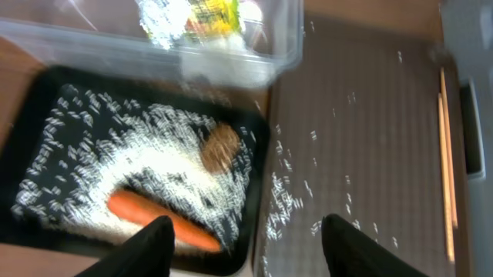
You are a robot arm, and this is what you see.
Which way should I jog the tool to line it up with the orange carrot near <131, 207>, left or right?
Left.
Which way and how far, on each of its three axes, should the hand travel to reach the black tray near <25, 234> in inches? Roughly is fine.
Left 10 in, down 6 in, forward 5 in.
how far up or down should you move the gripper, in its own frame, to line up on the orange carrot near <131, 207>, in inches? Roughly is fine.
Down 4 in.
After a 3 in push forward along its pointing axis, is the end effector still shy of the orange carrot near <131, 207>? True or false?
True.
